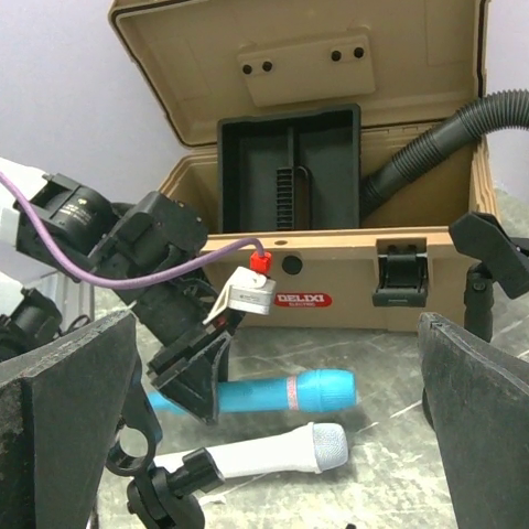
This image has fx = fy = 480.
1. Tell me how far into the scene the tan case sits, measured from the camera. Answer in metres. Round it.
It's roughly 0.61 metres from the lens.
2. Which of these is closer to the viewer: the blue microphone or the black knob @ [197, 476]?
The closer one is the black knob.
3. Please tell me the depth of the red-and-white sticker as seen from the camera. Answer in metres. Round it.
Maybe 0.61 metres.
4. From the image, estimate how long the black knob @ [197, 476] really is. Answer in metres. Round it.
0.02 metres or so.
